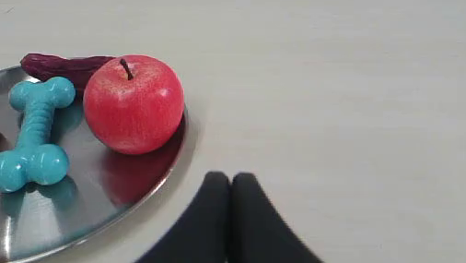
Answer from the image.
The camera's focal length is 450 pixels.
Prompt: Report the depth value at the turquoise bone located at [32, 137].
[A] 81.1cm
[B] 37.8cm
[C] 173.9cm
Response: [B] 37.8cm

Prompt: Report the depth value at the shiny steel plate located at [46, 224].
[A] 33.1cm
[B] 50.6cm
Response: [A] 33.1cm

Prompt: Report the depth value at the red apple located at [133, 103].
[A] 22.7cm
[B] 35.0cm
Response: [B] 35.0cm

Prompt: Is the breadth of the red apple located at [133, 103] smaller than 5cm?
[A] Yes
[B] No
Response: [B] No

